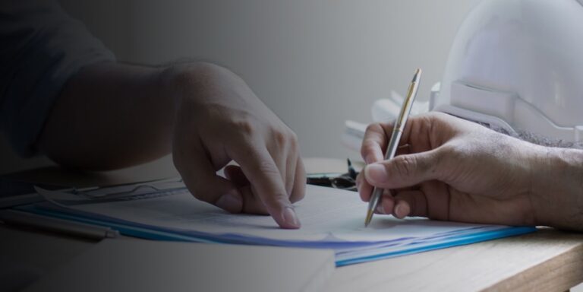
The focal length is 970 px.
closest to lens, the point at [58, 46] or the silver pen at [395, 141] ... The silver pen at [395, 141]
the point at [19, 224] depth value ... 70.5 centimetres
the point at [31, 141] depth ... 98.5 centimetres
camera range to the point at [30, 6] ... 98.0 centimetres
